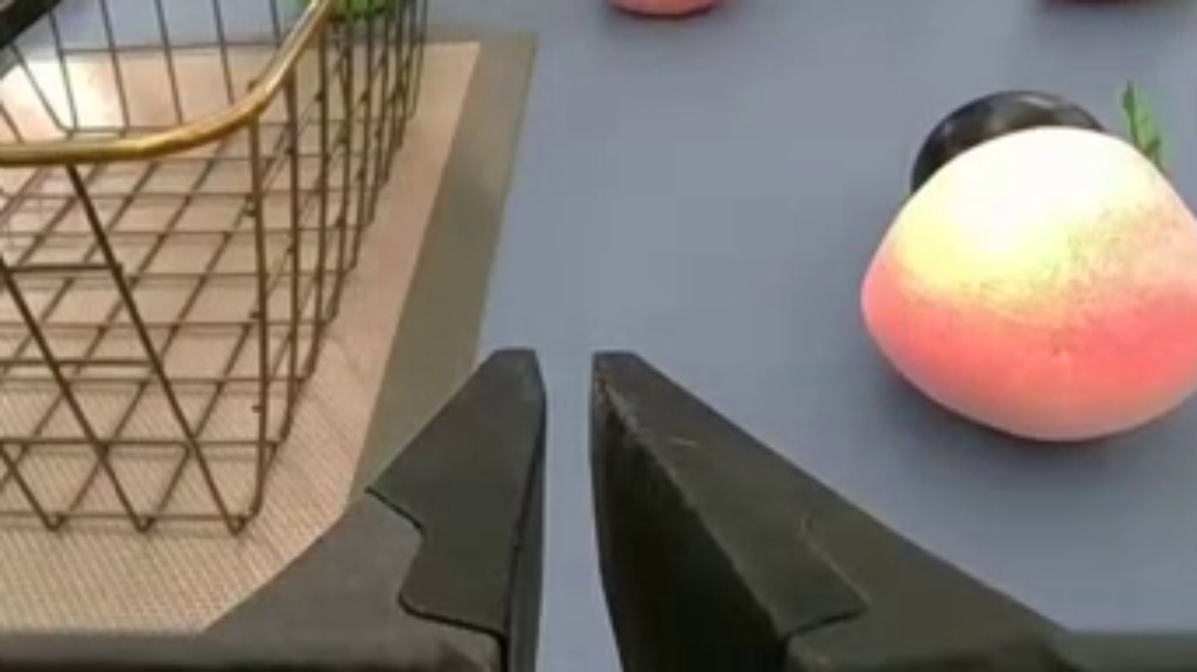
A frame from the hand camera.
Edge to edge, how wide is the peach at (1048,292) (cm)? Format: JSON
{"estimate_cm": 7.6}
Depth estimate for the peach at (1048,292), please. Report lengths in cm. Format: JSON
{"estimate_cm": 26.2}
